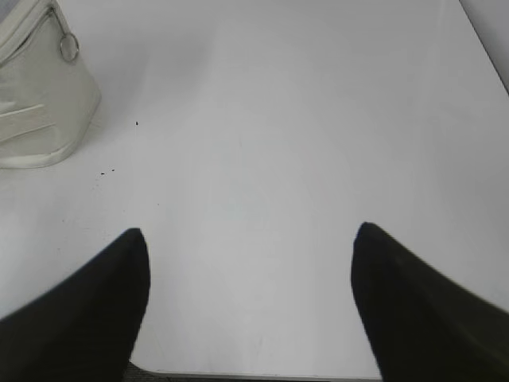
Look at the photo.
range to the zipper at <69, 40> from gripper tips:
35.8 centimetres.
